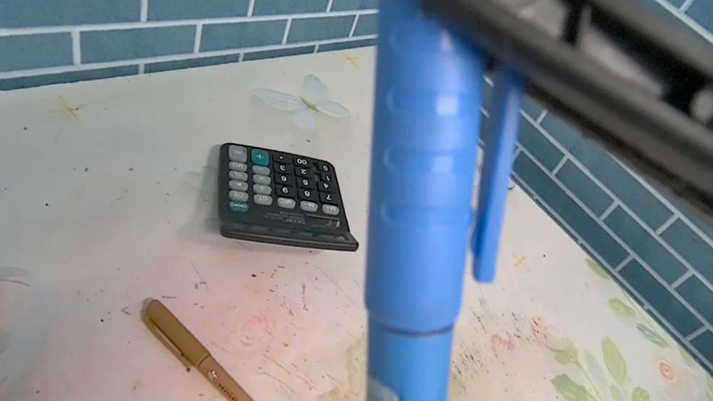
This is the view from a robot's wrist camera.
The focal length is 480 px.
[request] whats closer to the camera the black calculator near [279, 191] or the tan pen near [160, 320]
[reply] tan pen
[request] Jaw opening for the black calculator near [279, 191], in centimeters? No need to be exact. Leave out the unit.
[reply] 12
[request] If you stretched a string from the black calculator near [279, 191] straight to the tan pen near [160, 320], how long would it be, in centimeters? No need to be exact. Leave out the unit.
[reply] 15
